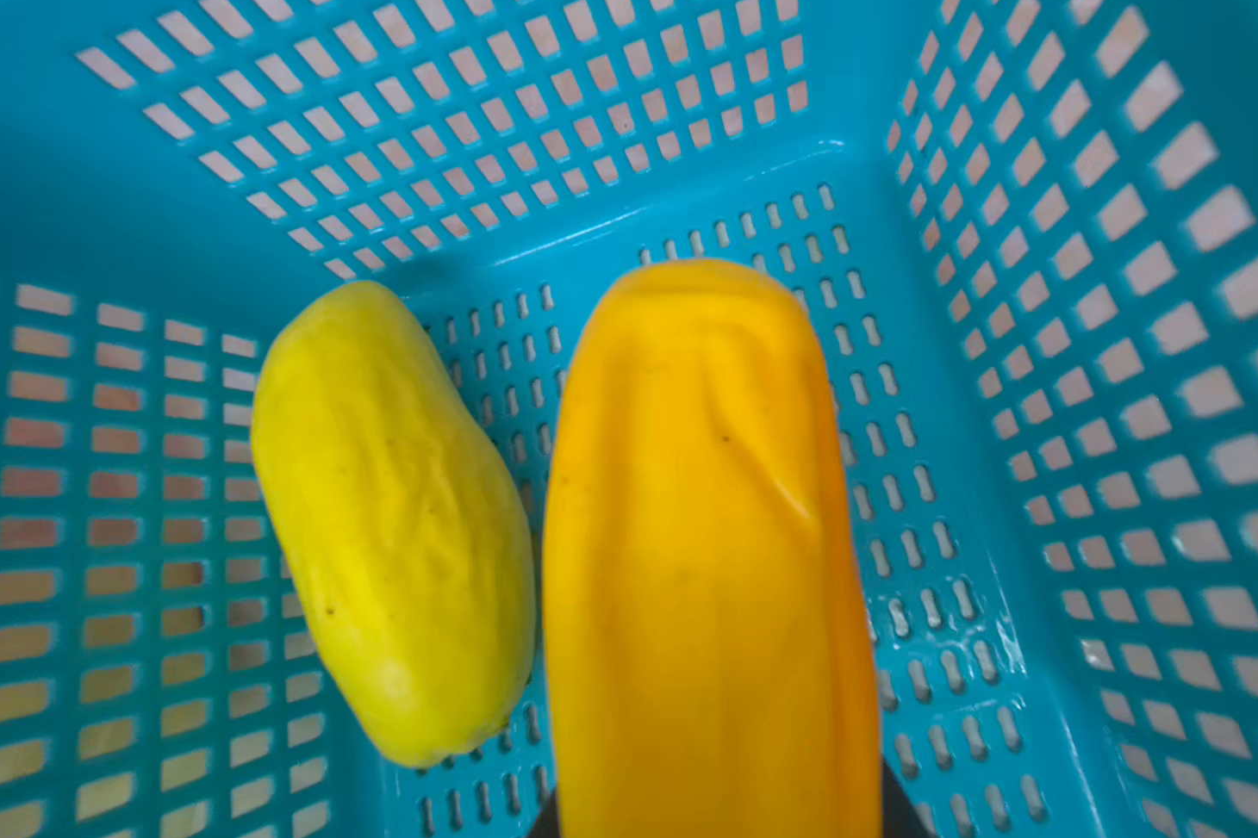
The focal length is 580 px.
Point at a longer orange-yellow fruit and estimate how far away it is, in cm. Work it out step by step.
Location: (692, 537)
Edges: (544, 621), (863, 596)
Size in pixels = √((863 − 544)² + (621 − 596)²) = 320 px
Real size ≈ 3.3 cm
Distance from the camera = focal length × real size ÷ size in pixels = 580 × 3.3 ÷ 320 = 6.0 cm
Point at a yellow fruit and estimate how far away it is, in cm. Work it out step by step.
Location: (391, 519)
Edges: (312, 304), (484, 740)
Size in pixels = √((484 − 312)² + (740 − 304)²) = 469 px
Real size ≈ 11.5 cm
Distance from the camera = focal length × real size ÷ size in pixels = 580 × 11.5 ÷ 469 = 14.2 cm
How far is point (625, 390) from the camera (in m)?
0.07
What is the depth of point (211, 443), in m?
0.17
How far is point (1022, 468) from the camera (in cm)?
15.6
